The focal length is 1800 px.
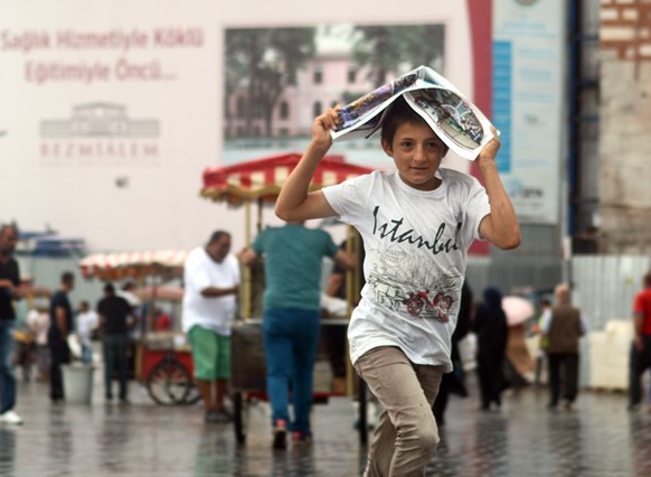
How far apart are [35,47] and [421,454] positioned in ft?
170

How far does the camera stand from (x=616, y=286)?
3127cm

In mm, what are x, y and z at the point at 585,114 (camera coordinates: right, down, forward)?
(7139, -3393, 49291)

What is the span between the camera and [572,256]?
106ft

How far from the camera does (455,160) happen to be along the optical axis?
26.2 ft

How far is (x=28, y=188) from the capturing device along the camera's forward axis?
56.5m

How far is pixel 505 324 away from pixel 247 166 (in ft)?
29.2

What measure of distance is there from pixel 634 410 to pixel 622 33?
11.5 metres

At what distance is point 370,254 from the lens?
21.6 feet

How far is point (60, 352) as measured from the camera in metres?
24.1

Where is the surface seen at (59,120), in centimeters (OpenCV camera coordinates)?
(-841, -374, 5683)

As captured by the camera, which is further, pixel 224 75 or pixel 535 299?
pixel 224 75

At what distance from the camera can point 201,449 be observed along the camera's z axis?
13123 millimetres

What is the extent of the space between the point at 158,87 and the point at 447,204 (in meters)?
49.6

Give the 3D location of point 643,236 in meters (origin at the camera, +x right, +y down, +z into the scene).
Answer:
(5.69, -0.03, 32.13)

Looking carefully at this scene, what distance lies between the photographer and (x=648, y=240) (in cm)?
3207

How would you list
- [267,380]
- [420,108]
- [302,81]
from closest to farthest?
[420,108]
[267,380]
[302,81]

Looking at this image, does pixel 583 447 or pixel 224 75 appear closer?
pixel 583 447

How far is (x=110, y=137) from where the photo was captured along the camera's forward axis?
55836mm

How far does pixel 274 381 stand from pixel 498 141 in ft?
21.8

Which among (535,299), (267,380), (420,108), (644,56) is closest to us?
(420,108)

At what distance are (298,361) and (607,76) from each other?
20822mm
